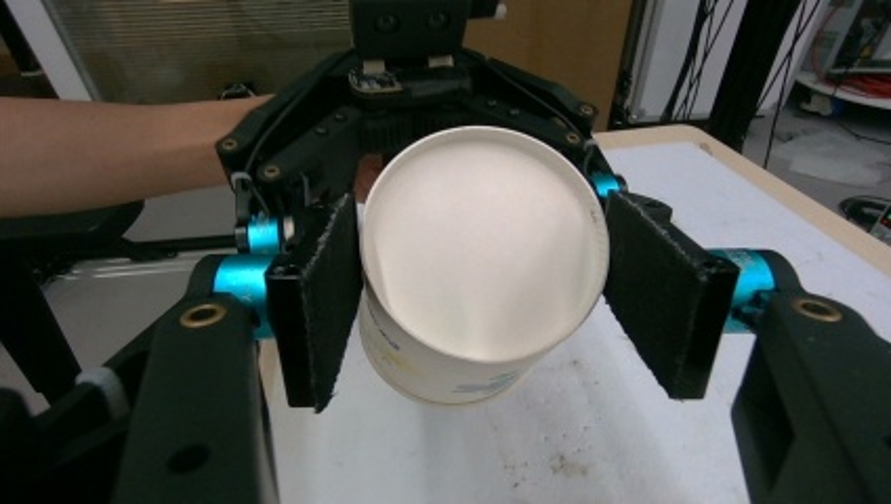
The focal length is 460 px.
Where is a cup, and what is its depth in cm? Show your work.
Location: (484, 238)
Endpoints: (364, 265), (606, 265)
Span in the image = 606 - 364 = 242 px
Real span ≈ 5.1 cm
Distance from the camera = focal length * real span / span in the image = 460 * 5.1 / 242 = 9.7 cm
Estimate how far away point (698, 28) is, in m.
1.124
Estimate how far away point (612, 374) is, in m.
0.311
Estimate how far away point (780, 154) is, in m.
2.043
